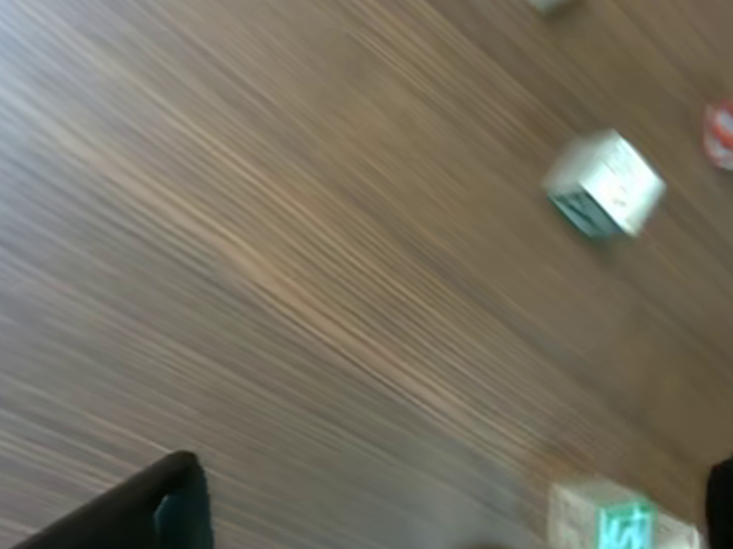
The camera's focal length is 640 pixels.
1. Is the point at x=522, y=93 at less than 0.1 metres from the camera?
Nope
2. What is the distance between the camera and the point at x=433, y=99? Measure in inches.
Estimated at 10.1 inches.
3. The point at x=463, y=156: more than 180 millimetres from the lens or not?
Yep
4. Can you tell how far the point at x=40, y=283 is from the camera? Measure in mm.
About 214 millimetres from the camera.
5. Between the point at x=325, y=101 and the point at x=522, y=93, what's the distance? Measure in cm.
Straight line: 8.9 centimetres.
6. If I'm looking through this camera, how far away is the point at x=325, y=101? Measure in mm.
The depth is 242 millimetres.
